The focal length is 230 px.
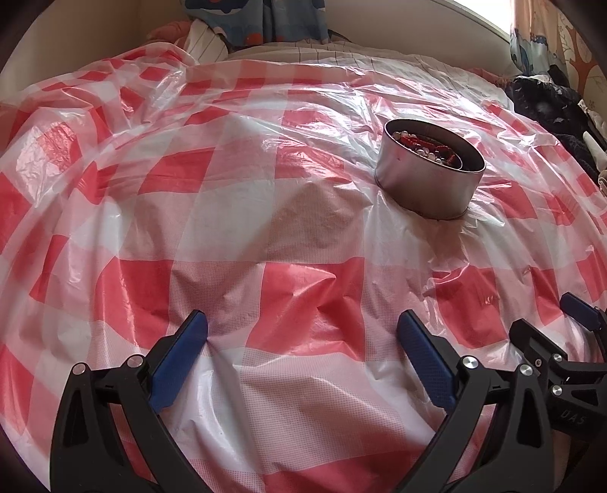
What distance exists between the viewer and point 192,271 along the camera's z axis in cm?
11.8

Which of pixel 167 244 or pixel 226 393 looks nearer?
pixel 226 393

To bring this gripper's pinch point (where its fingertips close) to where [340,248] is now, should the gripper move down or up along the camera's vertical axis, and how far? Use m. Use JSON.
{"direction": "up", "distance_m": 0.034}

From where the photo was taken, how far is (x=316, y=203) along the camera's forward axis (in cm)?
13.9

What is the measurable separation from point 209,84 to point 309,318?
1.604 ft

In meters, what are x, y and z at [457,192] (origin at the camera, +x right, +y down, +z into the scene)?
(0.119, -0.042, 0.147)

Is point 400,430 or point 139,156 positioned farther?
point 139,156

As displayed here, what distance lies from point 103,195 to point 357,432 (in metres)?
0.26

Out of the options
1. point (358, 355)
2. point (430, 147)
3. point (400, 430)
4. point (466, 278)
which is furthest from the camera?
point (430, 147)

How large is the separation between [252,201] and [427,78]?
2.509 feet

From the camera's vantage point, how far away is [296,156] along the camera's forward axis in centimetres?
15.9

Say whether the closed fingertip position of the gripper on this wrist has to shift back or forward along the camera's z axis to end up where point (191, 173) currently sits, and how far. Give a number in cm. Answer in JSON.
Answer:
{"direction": "forward", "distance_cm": 3.2}

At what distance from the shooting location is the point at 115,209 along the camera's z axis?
147 millimetres

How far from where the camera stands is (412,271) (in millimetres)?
129

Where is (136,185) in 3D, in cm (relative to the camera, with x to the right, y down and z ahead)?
(-14.2, -5.3, 15.9)

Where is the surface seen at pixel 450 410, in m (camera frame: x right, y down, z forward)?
(0.050, 0.055, 0.053)

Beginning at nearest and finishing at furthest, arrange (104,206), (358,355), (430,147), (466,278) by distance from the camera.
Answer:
(358,355) < (466,278) < (104,206) < (430,147)

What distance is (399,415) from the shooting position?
7.5 centimetres

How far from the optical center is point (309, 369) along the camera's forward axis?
88 millimetres

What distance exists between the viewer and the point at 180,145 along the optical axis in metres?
0.19

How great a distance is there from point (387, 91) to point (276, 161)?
0.38 metres

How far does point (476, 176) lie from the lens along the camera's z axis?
0.447 ft

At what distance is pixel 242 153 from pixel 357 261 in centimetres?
11.6

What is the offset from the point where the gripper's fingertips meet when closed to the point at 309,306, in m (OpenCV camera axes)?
(0.004, -0.006, -0.019)

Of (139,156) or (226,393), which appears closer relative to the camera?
(226,393)

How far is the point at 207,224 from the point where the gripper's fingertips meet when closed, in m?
0.07

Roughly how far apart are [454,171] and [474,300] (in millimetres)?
89
